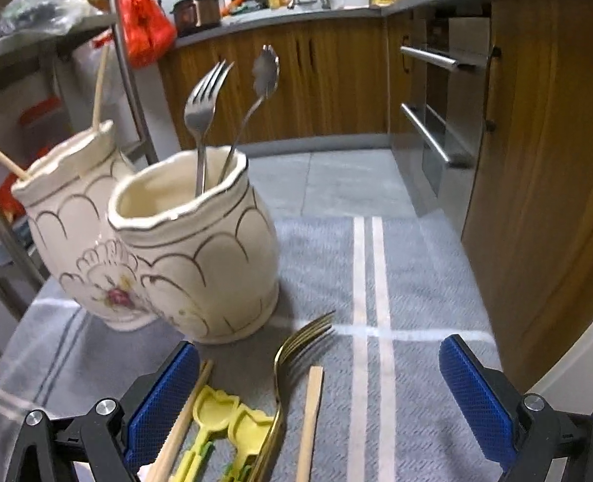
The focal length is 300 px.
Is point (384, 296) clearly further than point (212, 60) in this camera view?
No

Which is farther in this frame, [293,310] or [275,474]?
[293,310]

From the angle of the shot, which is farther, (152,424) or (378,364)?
(378,364)

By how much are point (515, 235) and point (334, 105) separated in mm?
1279

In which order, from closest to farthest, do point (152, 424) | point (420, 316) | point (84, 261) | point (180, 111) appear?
1. point (152, 424)
2. point (84, 261)
3. point (420, 316)
4. point (180, 111)

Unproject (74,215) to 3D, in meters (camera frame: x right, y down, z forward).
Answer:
(-0.124, -0.016, 0.133)

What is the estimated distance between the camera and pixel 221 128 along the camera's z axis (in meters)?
1.568

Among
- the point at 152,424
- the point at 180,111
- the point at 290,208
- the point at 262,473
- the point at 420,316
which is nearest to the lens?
the point at 152,424

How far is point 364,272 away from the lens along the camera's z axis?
0.671ft

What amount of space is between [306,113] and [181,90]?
0.708 meters

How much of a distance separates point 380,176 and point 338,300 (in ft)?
4.073

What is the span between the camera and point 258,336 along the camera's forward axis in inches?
7.06

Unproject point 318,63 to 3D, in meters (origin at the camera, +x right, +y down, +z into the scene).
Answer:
(0.089, -0.878, 1.292)

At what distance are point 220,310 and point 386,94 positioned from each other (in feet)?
4.981

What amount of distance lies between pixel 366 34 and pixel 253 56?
1.838 ft

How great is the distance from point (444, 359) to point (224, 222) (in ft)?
0.364

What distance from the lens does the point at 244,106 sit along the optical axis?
147.7 cm

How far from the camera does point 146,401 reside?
7.2cm

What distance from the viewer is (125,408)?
0.067 m

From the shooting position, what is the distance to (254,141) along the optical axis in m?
1.607

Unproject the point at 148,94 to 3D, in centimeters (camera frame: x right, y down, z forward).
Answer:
(-79.2, -77.8, 131.8)

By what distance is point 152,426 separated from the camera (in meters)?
0.068

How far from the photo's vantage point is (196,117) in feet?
0.540
